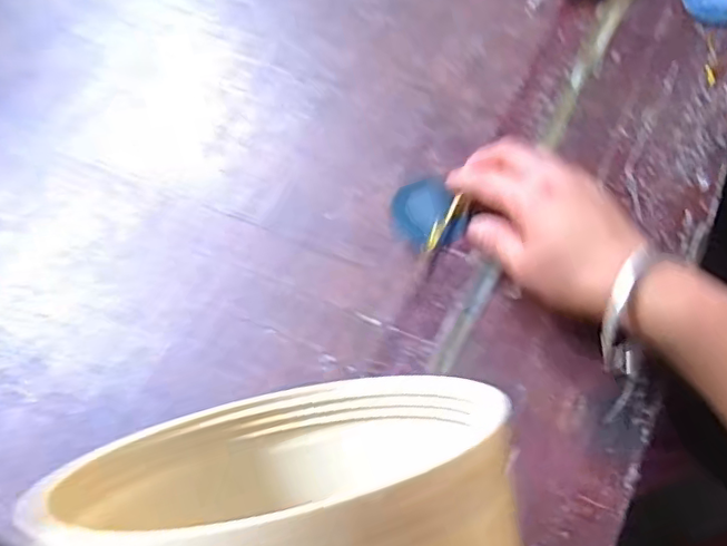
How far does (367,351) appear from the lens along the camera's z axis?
1.298ft

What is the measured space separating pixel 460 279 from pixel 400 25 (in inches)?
9.32

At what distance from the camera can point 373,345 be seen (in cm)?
39.8

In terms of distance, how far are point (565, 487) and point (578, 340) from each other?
92mm

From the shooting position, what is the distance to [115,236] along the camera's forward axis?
46.8 cm

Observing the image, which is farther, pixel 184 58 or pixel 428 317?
pixel 184 58

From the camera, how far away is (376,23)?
53.6cm

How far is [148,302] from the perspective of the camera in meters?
0.437

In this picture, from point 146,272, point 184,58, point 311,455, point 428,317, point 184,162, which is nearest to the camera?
point 311,455

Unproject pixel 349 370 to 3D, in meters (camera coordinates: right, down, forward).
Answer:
(-0.007, 0.059, 0.390)

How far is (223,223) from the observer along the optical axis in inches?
18.26

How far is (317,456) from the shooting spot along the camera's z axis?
26.1cm

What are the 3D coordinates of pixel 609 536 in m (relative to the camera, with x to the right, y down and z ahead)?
(0.131, 0.141, 0.322)

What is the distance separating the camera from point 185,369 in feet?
1.343

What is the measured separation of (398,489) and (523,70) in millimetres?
424

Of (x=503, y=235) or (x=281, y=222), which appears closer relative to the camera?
(x=503, y=235)

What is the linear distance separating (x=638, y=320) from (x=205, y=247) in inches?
11.16

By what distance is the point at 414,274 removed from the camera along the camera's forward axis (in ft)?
1.382

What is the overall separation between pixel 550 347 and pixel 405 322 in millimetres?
92

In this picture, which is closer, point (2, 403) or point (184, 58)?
point (2, 403)

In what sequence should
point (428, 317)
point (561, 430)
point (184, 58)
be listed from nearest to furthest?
point (561, 430) → point (428, 317) → point (184, 58)

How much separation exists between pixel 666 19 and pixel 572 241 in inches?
11.90

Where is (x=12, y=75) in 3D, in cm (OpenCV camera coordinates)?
(-26.8, -15.3, 56.6)
